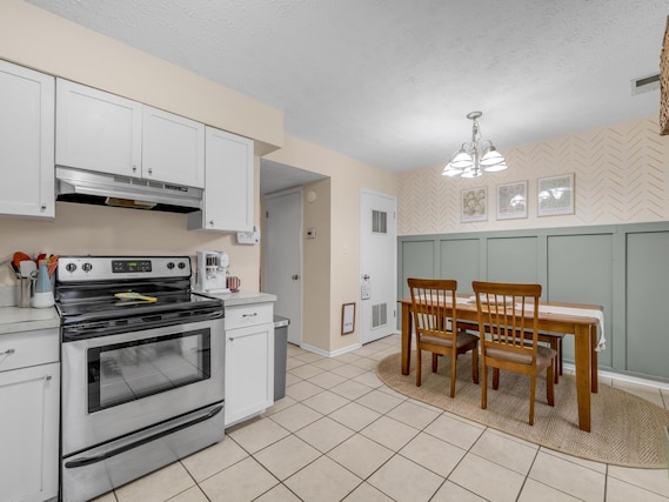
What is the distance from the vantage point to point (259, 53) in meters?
2.11

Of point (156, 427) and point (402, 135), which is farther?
point (402, 135)

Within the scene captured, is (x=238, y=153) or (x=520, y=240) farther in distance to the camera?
(x=520, y=240)

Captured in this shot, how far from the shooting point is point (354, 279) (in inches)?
165

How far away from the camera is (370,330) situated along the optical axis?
14.6 feet

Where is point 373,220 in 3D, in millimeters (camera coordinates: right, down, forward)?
(569, -446, 4504)

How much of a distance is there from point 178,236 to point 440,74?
236 cm

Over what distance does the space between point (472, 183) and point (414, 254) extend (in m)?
1.27

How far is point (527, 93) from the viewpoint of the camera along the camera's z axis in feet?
8.33

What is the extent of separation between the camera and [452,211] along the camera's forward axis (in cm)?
429

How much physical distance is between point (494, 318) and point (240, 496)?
82.8 inches

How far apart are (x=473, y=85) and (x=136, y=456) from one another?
3.32m

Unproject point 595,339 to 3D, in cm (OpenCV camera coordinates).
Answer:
(219, 74, 256)

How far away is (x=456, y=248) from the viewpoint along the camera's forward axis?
422cm

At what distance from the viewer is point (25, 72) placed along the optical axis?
169 centimetres

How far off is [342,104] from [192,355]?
2332mm

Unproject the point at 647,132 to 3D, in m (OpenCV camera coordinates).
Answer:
(3.01, -1.14, 2.94)

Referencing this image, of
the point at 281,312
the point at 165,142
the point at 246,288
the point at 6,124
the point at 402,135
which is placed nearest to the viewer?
the point at 6,124

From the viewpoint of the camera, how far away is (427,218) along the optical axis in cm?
456

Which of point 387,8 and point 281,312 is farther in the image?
point 281,312

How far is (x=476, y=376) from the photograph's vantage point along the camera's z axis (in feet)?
9.75

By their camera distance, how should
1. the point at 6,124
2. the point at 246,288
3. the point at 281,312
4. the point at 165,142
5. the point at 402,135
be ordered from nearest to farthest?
the point at 6,124
the point at 165,142
the point at 246,288
the point at 402,135
the point at 281,312

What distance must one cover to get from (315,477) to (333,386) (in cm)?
121
